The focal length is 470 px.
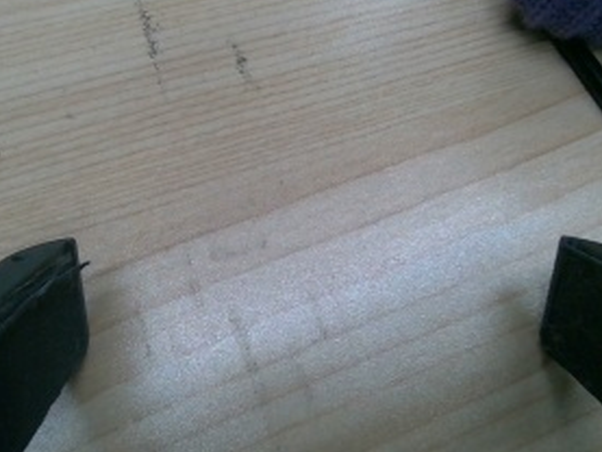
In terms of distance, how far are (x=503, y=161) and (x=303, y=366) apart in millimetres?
69

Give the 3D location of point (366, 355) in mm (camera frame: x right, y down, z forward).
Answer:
(13, 27, 100)

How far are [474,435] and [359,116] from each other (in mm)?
76

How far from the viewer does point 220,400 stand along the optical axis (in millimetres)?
95

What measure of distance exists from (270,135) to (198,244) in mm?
33

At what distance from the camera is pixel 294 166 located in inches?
4.52

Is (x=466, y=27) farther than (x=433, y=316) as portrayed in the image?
Yes

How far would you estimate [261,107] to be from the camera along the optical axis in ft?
0.394

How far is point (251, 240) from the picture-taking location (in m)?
0.108

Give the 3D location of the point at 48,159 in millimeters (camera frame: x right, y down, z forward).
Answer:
(-62, -16, 111)

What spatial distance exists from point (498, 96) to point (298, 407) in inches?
3.59

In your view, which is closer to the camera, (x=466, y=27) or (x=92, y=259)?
(x=92, y=259)

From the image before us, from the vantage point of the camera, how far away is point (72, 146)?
11.3cm

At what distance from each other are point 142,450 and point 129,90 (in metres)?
0.086

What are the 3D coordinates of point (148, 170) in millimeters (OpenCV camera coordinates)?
(-37, -13, 112)

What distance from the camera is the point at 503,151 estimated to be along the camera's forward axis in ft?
0.391

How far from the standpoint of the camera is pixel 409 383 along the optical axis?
0.324 ft

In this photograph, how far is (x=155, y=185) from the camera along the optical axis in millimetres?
111

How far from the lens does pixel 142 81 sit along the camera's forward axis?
121 mm

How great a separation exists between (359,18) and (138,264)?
0.089 meters

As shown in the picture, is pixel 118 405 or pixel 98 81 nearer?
pixel 118 405
